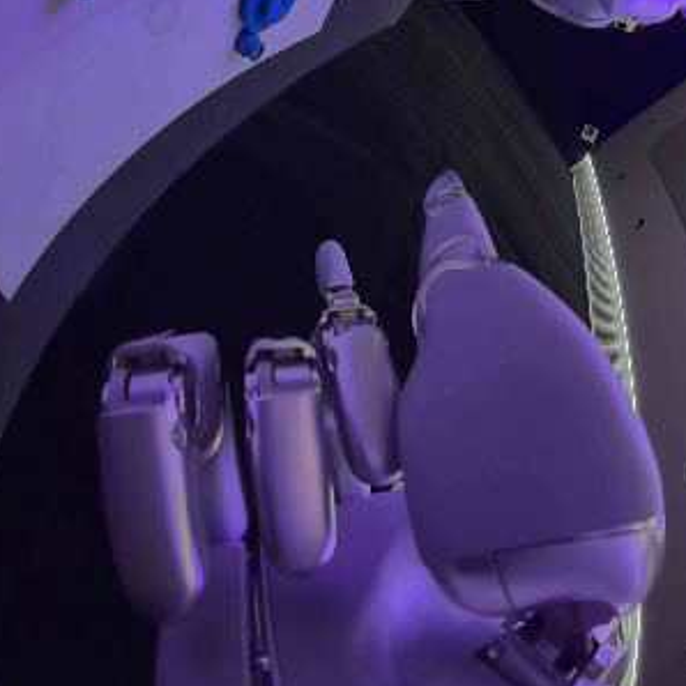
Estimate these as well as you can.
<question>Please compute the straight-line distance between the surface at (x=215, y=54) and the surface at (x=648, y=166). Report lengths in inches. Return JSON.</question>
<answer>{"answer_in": 125.4}</answer>
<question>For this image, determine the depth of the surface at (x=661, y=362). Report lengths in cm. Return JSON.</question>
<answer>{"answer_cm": 113.3}</answer>
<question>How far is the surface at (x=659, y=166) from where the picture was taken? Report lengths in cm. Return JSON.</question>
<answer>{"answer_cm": 147.9}</answer>
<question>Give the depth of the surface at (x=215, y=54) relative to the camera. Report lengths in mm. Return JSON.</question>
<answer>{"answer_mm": 201}</answer>
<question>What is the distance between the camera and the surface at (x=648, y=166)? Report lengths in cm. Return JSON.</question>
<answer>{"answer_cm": 160.5}</answer>
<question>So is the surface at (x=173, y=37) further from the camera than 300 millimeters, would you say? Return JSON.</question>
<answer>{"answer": false}</answer>
